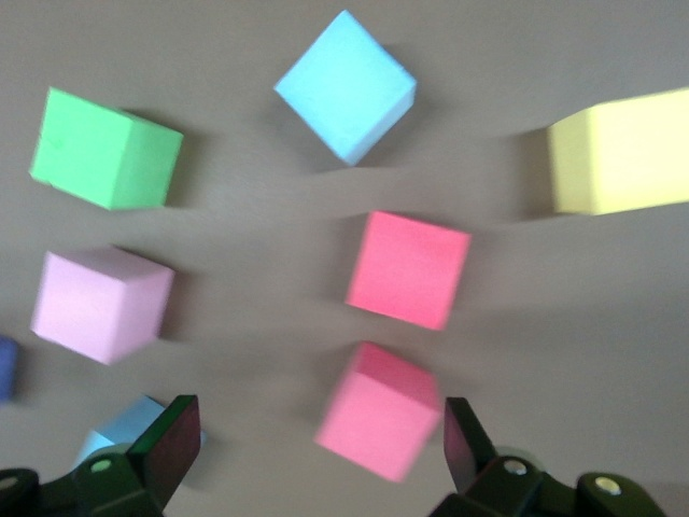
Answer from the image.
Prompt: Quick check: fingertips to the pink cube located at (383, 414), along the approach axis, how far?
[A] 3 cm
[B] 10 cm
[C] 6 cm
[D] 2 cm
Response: [B]

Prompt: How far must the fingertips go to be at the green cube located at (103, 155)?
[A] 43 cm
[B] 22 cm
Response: [B]

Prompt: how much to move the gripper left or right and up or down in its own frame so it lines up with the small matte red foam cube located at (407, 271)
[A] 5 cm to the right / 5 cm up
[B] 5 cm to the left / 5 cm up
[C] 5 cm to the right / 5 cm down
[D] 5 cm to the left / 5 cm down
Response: [A]

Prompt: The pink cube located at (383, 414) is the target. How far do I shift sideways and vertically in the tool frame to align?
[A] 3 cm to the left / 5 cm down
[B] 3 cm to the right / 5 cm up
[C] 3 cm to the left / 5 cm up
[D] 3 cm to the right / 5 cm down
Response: [D]

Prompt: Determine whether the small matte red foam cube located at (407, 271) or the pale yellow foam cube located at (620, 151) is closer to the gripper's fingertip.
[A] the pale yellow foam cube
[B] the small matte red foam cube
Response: [B]

